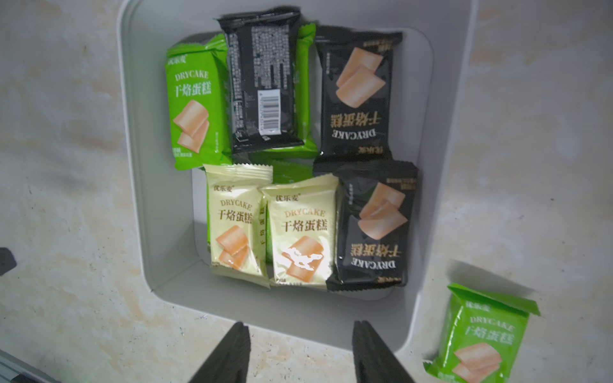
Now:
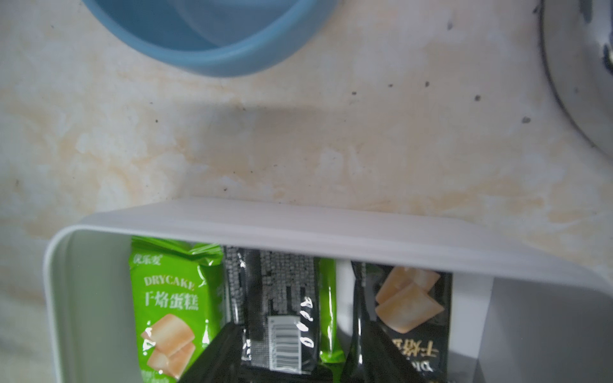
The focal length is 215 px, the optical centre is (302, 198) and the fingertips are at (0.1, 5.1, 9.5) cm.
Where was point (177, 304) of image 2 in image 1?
[197, 91]
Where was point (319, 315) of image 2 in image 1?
[293, 91]
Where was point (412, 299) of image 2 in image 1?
[362, 79]
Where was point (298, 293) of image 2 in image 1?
[278, 69]
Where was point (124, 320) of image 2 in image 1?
[162, 116]
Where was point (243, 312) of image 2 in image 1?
[241, 88]
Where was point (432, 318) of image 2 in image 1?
[377, 92]
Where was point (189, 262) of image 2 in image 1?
[204, 56]
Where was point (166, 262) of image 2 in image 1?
[189, 59]
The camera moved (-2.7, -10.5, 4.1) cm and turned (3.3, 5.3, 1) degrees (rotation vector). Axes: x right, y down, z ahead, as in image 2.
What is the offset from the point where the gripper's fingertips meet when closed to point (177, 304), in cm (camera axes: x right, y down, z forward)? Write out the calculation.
Match in image 1: (197, 91)
Lens distortion: small, but non-square pixels can throw off triangulation
Depth ≈ 10.2 cm
Right of the camera ≈ -5.9 cm
Down from the camera ≈ 4.7 cm
Offset = (right, down, depth) - fingertips = (-5.9, 4.7, 10.2) - (0.1, 5.1, 9.5) = (-6.0, -0.4, 0.7) cm
If I closed now, would that point be between the fingertips? no
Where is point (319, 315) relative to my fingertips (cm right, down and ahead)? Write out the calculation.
Match in image 1: (293, 91)
Lens distortion: small, but non-square pixels can throw off triangulation
Depth ≈ 10.0 cm
Right of the camera ≈ 0.8 cm
Down from the camera ≈ 5.0 cm
Offset = (right, down, depth) - fingertips = (0.8, 5.0, 10.0) - (0.1, 5.1, 9.5) = (0.7, -0.1, 0.5) cm
If I closed now, would that point be between the fingertips? yes
